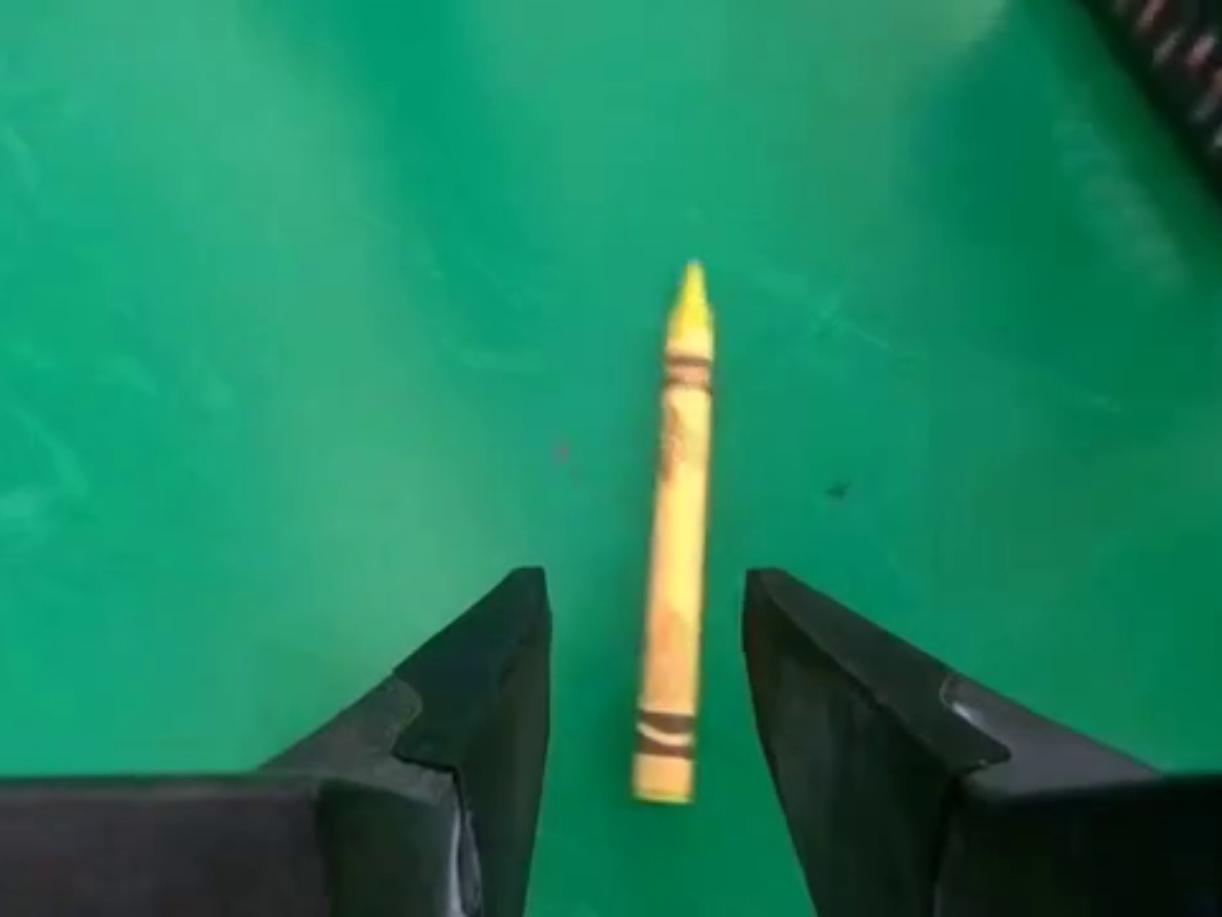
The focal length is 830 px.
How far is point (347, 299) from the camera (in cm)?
16.5
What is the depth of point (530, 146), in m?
0.175
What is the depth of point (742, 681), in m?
0.139
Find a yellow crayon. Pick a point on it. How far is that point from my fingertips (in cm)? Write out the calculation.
Where the fingertips would meet: at (646, 611), depth ≈ 11.0 cm
Yellow crayon: at (668, 704), depth ≈ 13.5 cm
Ahead = object depth − fingertip depth = 13.5 − 11.0 = 2.5 cm
Right of the fingertips ≈ 0.6 cm
Down from the fingertips ≈ 2.0 cm
Straight-line distance = √(ahead² + right² + down²) = √(2.5² + 0.6² + 2.0²) = 3.3 cm
